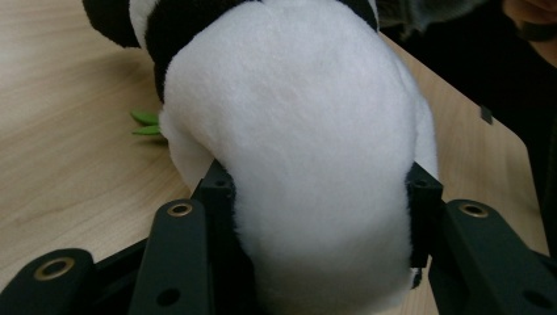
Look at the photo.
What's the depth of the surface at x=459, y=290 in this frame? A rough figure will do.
Approx. 6 centimeters.
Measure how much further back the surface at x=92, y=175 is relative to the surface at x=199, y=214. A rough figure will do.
Approx. 9 centimeters.
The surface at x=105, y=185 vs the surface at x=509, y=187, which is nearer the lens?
The surface at x=105, y=185.
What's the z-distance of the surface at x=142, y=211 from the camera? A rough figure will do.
Approx. 16 centimeters.
